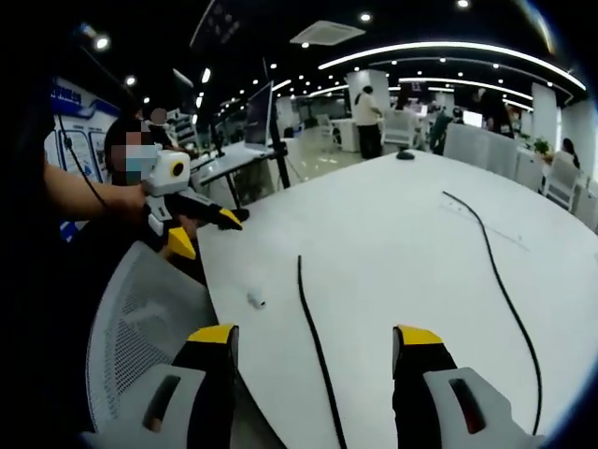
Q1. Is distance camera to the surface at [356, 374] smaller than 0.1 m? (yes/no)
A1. no

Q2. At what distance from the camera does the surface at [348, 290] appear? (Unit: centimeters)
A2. about 29.8 cm

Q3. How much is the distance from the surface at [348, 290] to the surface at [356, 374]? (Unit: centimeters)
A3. about 13.6 cm

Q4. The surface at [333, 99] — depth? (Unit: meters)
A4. about 5.120 m

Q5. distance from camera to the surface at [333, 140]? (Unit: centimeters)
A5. about 451.6 cm

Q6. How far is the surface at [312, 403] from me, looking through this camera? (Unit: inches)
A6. about 6.4 in

